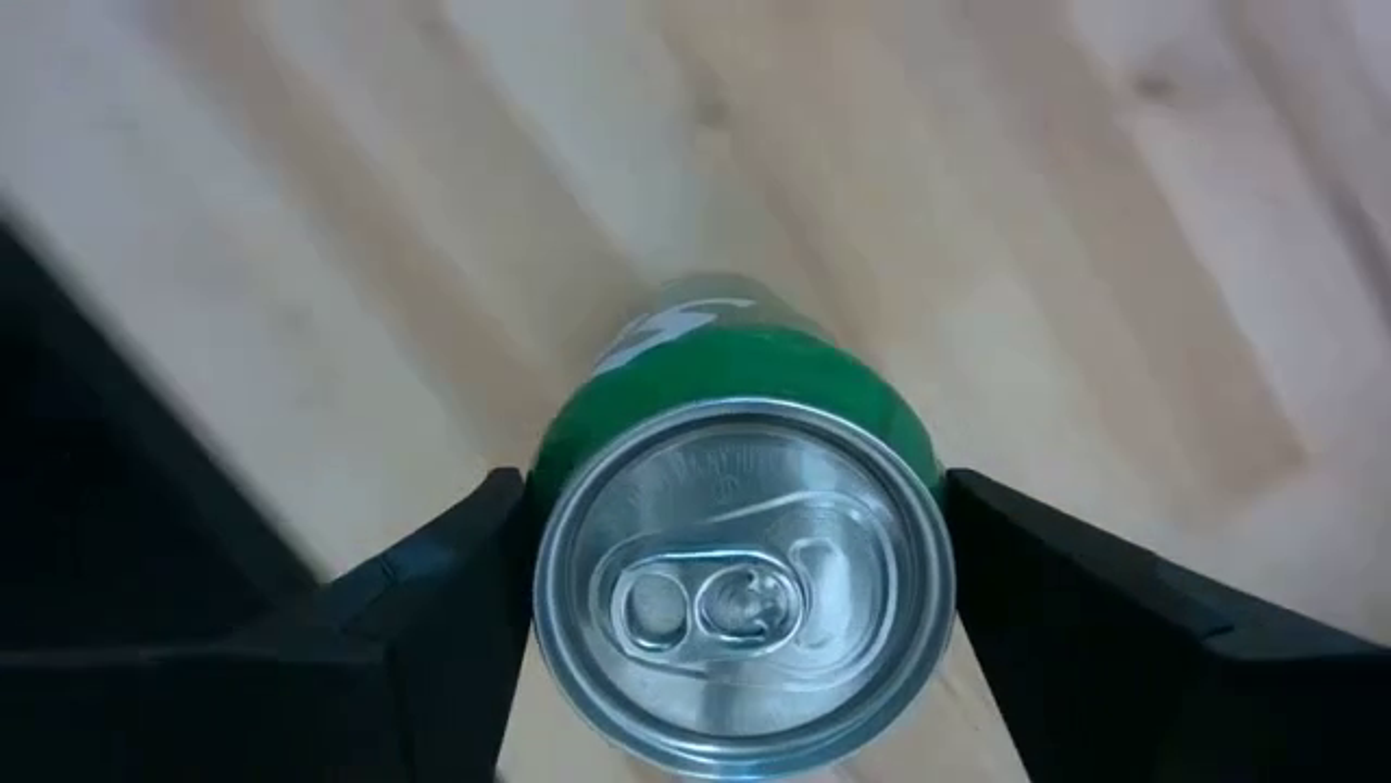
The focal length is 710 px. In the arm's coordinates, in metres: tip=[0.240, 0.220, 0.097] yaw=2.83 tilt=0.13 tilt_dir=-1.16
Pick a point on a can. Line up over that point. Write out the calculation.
Can: at (746, 579)
Spot straight below the gripper: (761, 508)
Gap right in the picture ≈ -0.002 m
Gap up in the picture ≈ -0.003 m
Picture right, in the arm's axes = (cos(yaw), sin(yaw)) = (cos(2.83), sin(2.83)) = (-0.952, 0.307)
Picture up, in the arm's axes = (-sin(yaw), cos(yaw)) = (-0.307, -0.952)
Move = gap right × picture right + gap up × picture up = -0.002 × (-0.952, 0.307) + (-0.003) × (-0.307, -0.952) = (0.003, 0.002) m
New position = tip + move = (0.240, 0.220) + (0.003, 0.002) = (0.243, 0.222) m
Distance to move = √(0.003² + 0.002²) = 0.004 m
Lined up already (within 0.02 m)? 0.004 < 0.02, so yes
